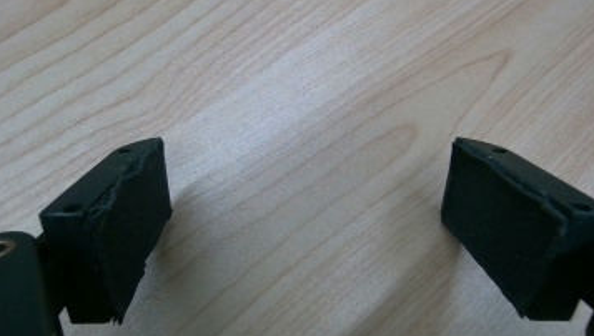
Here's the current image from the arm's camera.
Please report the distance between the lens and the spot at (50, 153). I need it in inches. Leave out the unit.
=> 4.2
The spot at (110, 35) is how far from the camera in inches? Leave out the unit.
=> 5.0
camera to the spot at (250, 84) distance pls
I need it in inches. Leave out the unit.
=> 4.7
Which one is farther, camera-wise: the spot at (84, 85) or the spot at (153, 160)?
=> spot at (84, 85)
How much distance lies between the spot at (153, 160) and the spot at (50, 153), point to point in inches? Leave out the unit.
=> 1.9
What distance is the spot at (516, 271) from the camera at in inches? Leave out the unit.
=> 2.8
